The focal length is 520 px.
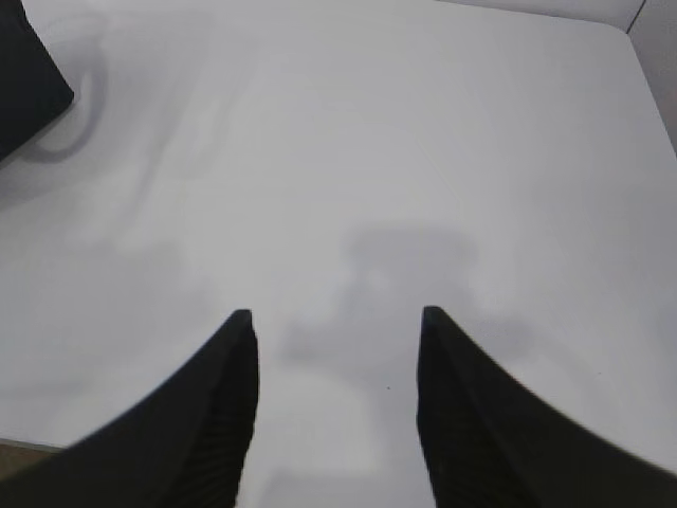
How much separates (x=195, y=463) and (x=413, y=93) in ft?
1.74

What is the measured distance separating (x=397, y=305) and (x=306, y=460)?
13.1 centimetres

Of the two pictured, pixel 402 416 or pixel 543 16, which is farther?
pixel 543 16

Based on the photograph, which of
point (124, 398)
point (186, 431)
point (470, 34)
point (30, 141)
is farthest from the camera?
point (470, 34)

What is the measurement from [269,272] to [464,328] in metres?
0.16

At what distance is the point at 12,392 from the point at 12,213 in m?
0.15

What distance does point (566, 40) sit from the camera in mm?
636

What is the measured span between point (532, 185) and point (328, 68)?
0.25m

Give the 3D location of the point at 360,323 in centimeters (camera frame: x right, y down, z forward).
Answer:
(1.5, 6.7, 39.1)

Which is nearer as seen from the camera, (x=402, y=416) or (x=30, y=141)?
(x=402, y=416)

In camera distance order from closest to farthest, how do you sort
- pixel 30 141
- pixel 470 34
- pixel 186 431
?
1. pixel 186 431
2. pixel 30 141
3. pixel 470 34

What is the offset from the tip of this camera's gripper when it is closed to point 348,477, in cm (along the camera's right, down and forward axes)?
(0.6, 12.7, 20.7)

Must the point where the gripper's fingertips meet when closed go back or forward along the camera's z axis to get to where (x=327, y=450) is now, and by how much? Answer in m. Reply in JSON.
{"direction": "forward", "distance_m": 0.216}

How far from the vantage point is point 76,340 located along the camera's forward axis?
1.207 ft

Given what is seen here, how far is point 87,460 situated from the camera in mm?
65

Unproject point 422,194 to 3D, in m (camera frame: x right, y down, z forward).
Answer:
(0.074, -0.037, 0.473)

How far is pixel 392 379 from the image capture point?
367 millimetres

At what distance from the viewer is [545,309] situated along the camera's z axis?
0.41 metres

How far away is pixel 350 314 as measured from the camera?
395mm

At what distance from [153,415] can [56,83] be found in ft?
1.63

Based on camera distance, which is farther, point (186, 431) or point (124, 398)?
point (124, 398)

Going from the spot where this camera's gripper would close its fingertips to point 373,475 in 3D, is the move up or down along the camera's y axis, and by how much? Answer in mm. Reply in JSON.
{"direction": "down", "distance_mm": 126}

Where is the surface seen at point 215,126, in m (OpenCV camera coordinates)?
(-0.122, -0.105, 0.504)

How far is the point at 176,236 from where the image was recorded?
1.395 ft

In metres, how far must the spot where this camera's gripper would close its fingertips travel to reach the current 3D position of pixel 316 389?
0.25

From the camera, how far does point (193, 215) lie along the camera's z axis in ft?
1.44

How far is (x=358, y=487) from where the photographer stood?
325 millimetres
